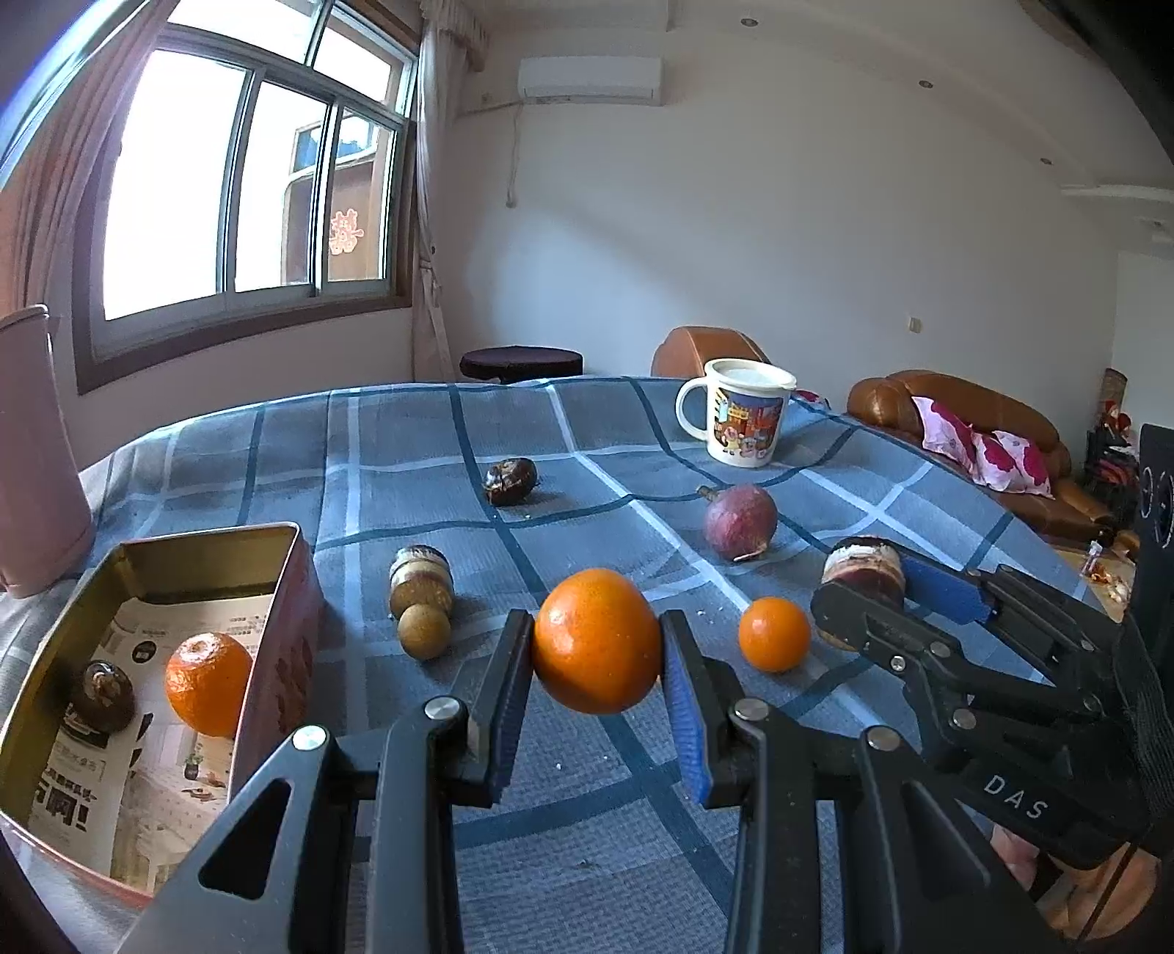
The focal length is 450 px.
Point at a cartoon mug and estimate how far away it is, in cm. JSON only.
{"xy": [748, 395], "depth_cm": 40.9}
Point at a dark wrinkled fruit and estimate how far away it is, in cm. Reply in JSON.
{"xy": [511, 478], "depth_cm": 33.5}
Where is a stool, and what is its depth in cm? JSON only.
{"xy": [515, 362], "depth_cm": 203.6}
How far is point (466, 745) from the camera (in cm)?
7.2
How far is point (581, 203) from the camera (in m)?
2.11
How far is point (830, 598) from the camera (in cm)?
13.0
